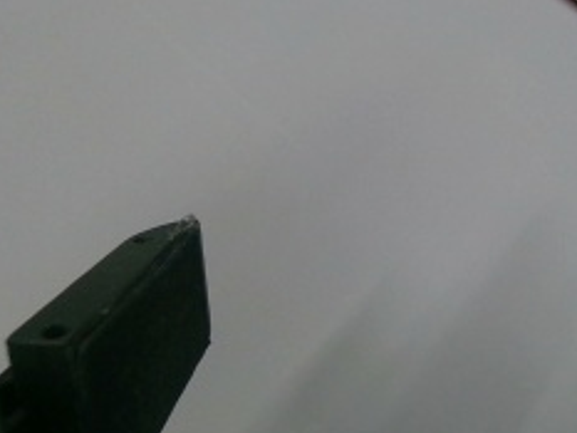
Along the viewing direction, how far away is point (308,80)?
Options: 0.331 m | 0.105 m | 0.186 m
0.186 m
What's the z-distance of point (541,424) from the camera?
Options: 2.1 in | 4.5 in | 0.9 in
4.5 in
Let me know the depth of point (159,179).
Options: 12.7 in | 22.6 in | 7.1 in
7.1 in
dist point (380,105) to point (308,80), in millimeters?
28 mm
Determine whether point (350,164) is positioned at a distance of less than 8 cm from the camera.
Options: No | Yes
No
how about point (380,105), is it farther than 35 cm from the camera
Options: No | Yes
No
